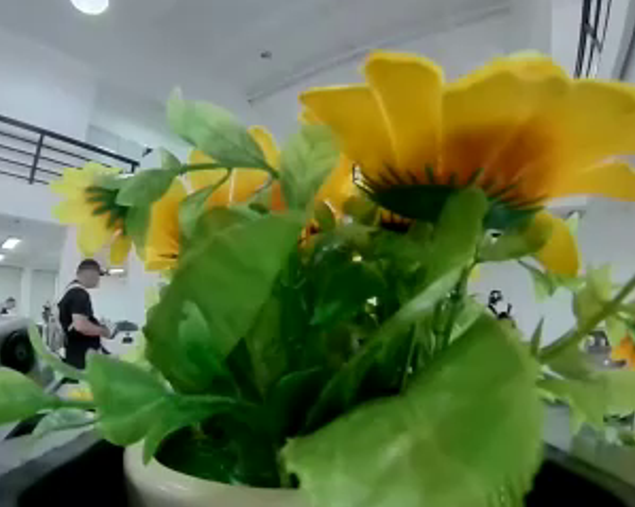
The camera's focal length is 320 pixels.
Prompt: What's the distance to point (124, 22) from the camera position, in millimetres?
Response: 3891 millimetres.

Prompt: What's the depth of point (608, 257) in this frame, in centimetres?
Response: 340.9 centimetres.

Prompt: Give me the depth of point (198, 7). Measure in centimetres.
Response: 412.4 centimetres.

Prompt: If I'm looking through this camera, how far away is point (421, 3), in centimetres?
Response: 421.8 centimetres.

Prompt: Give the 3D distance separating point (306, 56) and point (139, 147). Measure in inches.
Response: 138.3 inches.

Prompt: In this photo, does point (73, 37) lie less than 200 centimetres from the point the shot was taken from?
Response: No.

